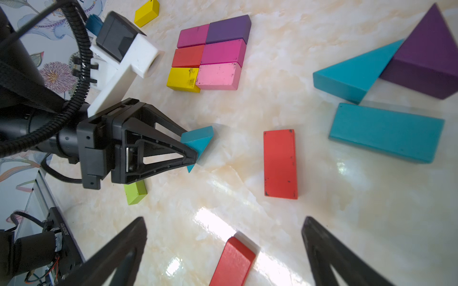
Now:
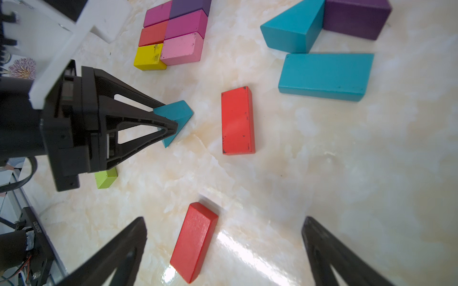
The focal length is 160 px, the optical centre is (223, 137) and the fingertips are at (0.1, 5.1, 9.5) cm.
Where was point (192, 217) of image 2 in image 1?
[230, 254]
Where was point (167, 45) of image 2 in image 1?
[203, 71]
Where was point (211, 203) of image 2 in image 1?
[248, 241]
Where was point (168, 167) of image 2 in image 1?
[201, 195]
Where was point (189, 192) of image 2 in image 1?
[224, 224]
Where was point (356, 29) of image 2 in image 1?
[420, 87]
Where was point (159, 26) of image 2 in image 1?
[195, 49]
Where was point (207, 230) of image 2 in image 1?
[246, 271]
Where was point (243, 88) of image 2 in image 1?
[288, 130]
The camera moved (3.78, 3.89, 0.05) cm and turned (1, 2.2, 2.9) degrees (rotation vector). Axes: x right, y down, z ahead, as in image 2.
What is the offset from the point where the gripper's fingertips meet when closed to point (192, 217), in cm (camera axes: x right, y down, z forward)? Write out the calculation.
Same point in image 1: (230, 254)
Lens distortion: small
With the camera's turn undone = (230, 254) rotated by (-1, -2.2, -2.9) degrees = (230, 258)
Shift in y = 258 − 217 = 41 px
Pixels from centre = 258 − 137 = 121 px
Depth = (focal length × move down − pixels from centre × move ahead) / shift = (160 × 3.89 − 121 × 0.05) / 41 = (622.4 − 6.05) / 41 = 616.35 / 41 = 15.0 cm
Right of the camera ≈ -2.9 cm
Down from the camera ≈ 7.0 cm
From the fingertips = (right, down, depth) − fingertips = (-2.9, 7.0, 15.0) − (0.1, 5.1, 9.5) = (-3.0, 1.9, 5.5) cm
Would closing now pinch that exact spot? no
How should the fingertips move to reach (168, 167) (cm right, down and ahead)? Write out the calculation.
Same point in image 1: (201, 195)
Lens distortion: small, but non-square pixels can throw off triangulation
Depth ≈ 20.6 cm
Right of the camera ≈ -7.2 cm
Down from the camera ≈ 3.7 cm
From the fingertips = (right, down, depth) − fingertips = (-7.2, 3.7, 20.6) − (0.1, 5.1, 9.5) = (-7.3, -1.4, 11.1) cm
Would closing now pinch that exact spot? no
